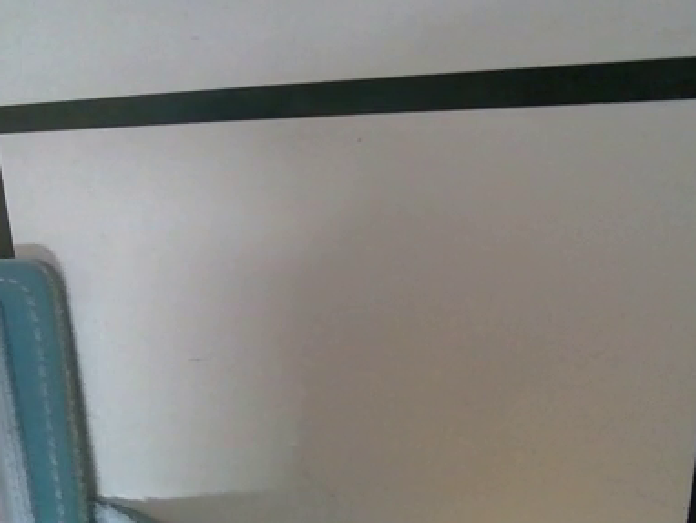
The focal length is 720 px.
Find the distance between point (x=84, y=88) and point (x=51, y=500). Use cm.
about 7 cm
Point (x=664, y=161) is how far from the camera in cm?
about 8 cm
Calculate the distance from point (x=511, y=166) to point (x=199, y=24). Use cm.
about 4 cm
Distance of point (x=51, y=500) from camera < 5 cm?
no
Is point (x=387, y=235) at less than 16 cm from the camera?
yes
